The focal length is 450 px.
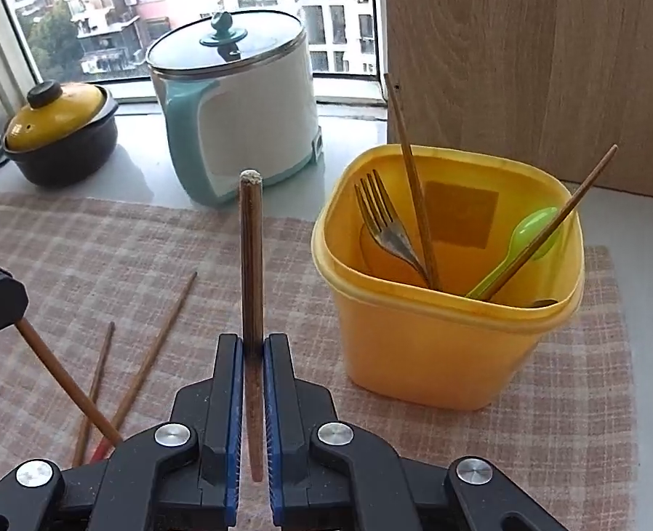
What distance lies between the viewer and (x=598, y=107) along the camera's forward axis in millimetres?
388

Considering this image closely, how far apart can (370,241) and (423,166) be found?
59 millimetres

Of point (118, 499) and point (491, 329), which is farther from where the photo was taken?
point (491, 329)

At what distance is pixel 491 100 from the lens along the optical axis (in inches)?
16.54

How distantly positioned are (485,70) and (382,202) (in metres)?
0.228

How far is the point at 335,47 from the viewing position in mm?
553

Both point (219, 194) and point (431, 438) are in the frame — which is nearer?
point (431, 438)

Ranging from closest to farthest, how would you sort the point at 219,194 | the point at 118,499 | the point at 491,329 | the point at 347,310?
1. the point at 118,499
2. the point at 491,329
3. the point at 347,310
4. the point at 219,194

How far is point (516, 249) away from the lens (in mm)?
252

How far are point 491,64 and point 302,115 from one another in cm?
20.3

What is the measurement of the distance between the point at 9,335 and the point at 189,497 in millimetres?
401

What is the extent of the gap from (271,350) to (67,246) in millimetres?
410

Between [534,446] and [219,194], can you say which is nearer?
[534,446]

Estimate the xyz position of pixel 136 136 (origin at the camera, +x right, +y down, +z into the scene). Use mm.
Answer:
(-264, -181, 569)

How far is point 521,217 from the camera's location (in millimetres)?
271

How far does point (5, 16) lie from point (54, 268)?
53.0 centimetres

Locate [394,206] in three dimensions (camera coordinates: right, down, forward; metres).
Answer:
(0.046, -0.038, 0.295)

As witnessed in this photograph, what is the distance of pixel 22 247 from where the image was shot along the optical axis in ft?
1.414

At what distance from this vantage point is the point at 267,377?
10.5cm

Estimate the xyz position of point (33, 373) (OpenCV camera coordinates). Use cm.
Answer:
(-25.3, 10.2, 32.6)

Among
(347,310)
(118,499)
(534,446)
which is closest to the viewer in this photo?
(118,499)

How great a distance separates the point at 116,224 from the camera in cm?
44.6

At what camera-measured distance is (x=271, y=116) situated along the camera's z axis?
40.8 centimetres
